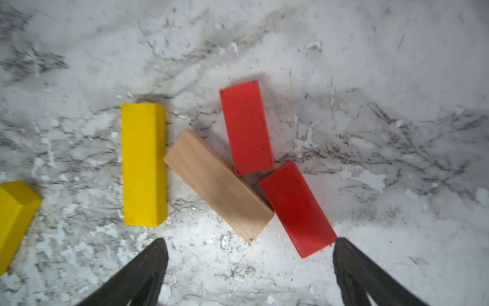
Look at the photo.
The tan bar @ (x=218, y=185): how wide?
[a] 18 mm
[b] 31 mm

[b]

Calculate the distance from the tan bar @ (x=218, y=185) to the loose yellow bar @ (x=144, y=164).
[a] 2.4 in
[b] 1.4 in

[a]

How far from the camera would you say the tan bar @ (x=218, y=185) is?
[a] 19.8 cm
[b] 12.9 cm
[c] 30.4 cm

[b]

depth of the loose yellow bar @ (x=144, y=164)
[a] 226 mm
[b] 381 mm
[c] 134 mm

[c]

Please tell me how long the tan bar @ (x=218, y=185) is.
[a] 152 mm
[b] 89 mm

[b]

